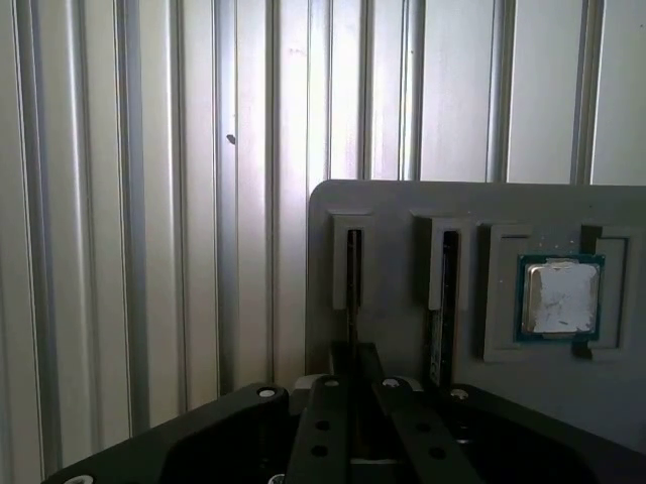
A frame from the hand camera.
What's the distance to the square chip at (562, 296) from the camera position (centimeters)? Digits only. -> 16.0
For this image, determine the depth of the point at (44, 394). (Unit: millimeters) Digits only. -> 176
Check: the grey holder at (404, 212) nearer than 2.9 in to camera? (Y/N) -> N
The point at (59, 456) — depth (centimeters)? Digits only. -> 17.9
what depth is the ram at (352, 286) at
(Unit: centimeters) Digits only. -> 16.2
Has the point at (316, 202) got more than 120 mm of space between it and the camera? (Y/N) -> Y
